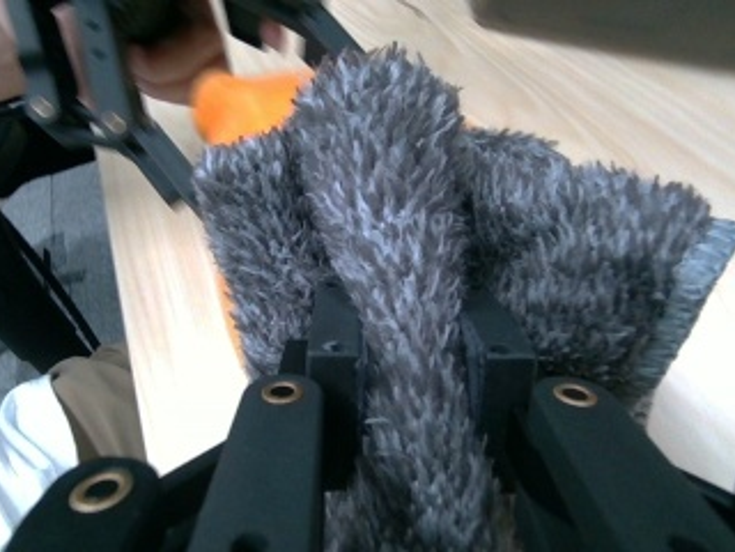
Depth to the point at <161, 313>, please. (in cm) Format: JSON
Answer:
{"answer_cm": 25.9}
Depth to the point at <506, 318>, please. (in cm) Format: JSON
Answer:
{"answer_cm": 8.1}
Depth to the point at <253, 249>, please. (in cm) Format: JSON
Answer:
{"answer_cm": 9.2}
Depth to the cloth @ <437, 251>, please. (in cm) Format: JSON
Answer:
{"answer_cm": 8.1}
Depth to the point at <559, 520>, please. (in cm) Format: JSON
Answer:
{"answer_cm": 6.2}
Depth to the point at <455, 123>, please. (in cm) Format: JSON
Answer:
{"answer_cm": 8.9}
